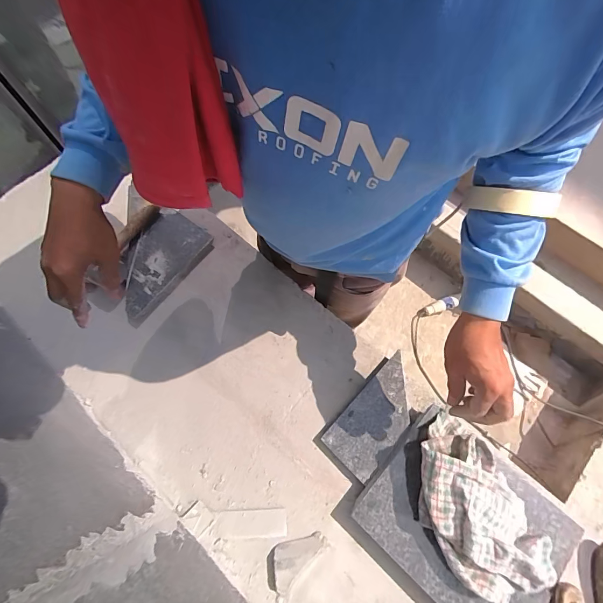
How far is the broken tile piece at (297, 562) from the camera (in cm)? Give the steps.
Edge pixels: (321, 533), (275, 592)
Real size ≈ 11.2 cm
Size in the image = sqrt((321 - 275)^2 + (592 - 533)^2) = 75 px
Focal length ≈ 340 px
Depth = focal length * real size / size in the image = 340 * 11.2 / 75 = 50.8 cm
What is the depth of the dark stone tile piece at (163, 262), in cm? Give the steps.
Edge pixels: (210, 234), (127, 320)
Real size ≈ 24.0 cm
Size in the image = sqrt((210 - 127)^2 + (320 - 234)^2) = 120 px
Depth = focal length * real size / size in the image = 340 * 24.0 / 120 = 68.0 cm
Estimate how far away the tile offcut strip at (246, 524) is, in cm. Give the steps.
Edge pixels: (213, 526), (286, 522)
Real size ≈ 11.5 cm
Size in the image = sqrt((286 - 213)^2 + (526 - 522)^2) = 73 px
Depth = focal length * real size / size in the image = 340 * 11.5 / 73 = 53.6 cm
